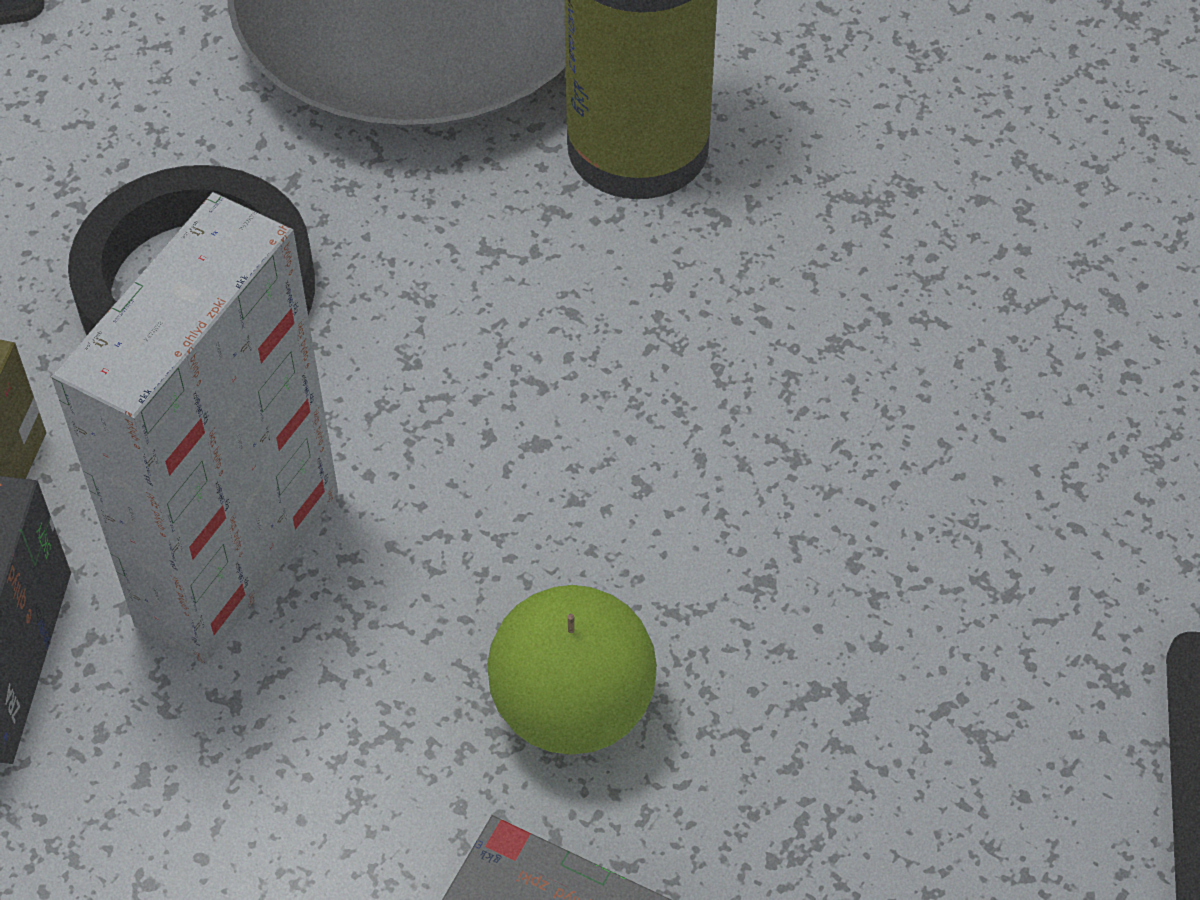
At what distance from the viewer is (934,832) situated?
883mm

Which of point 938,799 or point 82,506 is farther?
point 82,506

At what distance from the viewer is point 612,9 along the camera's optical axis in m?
0.96

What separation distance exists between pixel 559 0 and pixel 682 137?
0.12 m

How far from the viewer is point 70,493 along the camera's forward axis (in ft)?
3.18

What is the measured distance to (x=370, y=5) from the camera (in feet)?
3.69

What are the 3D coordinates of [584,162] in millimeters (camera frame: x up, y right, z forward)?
(131, -7, 1056)

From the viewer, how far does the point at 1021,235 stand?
1047 millimetres

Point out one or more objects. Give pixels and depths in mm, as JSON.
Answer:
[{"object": "box", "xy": [202, 425], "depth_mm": 830}]

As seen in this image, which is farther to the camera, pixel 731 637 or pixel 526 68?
pixel 526 68

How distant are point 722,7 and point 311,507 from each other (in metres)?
0.35

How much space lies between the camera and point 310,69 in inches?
43.03

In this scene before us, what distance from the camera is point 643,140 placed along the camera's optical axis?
1027 millimetres

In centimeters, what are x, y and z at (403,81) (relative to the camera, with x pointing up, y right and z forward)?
(17.4, -9.3, 109.5)

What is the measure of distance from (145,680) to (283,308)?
0.17 m

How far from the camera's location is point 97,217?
1.02 meters

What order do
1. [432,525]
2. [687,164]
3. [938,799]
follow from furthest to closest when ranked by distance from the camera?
1. [687,164]
2. [432,525]
3. [938,799]

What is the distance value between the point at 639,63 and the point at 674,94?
28mm
